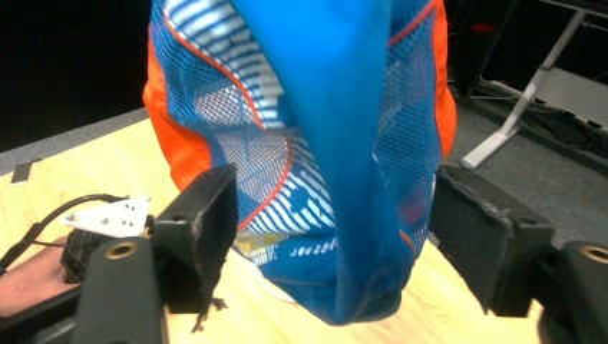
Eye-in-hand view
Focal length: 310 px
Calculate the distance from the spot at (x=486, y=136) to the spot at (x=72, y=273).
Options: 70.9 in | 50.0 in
70.9 in

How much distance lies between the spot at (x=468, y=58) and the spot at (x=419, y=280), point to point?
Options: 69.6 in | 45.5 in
69.6 in

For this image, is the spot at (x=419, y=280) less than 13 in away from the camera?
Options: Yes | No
No

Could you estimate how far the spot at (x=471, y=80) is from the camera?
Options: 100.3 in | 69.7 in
69.7 in

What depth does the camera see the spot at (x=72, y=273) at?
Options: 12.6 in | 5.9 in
12.6 in

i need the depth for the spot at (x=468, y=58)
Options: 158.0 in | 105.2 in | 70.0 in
70.0 in

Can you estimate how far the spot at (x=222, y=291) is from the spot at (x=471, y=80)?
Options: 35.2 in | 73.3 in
73.3 in

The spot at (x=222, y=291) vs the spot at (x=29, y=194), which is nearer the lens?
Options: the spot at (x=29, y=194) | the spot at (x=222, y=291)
the spot at (x=222, y=291)

